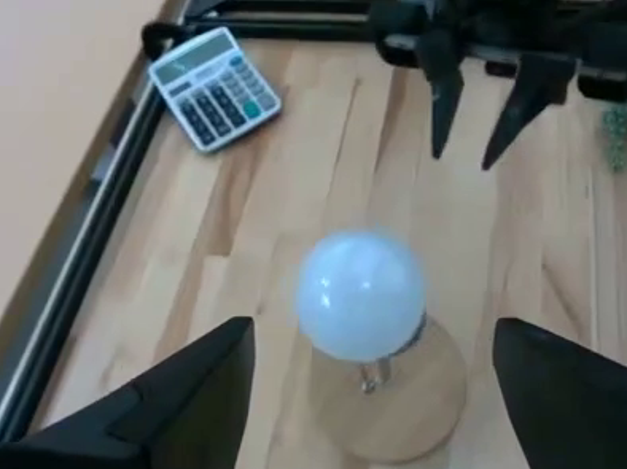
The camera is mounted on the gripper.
[request] What's the forward offset of the white lightbulb from the fingertips along the tool axis (millimetres)? Leave out the unit.
[reply] 104
